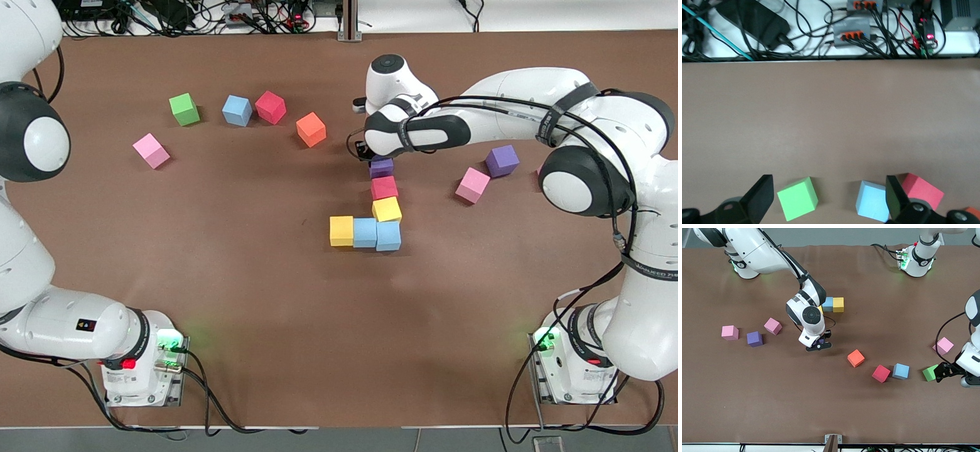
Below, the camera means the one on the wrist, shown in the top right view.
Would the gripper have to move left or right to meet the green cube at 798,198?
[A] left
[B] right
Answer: [A]
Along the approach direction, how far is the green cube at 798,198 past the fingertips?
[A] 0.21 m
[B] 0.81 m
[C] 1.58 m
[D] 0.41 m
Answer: [A]
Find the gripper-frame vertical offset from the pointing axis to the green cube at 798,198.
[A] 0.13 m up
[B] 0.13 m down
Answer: [B]
